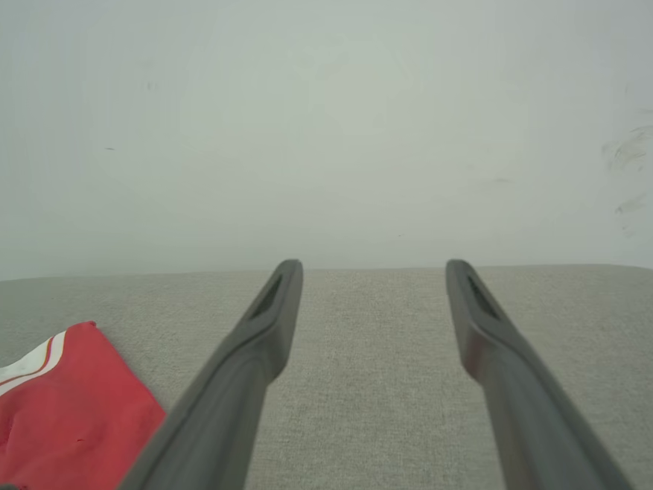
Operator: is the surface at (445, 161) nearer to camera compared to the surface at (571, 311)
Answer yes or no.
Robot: No.
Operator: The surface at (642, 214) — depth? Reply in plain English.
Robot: Close to 51.9 cm.
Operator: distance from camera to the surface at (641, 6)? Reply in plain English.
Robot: It's about 41.7 cm away.
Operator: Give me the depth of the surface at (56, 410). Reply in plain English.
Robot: Estimated at 27.5 cm.
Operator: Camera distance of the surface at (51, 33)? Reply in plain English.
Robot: Around 58.5 cm.
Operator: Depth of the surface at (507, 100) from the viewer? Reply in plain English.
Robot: Estimated at 49.7 cm.
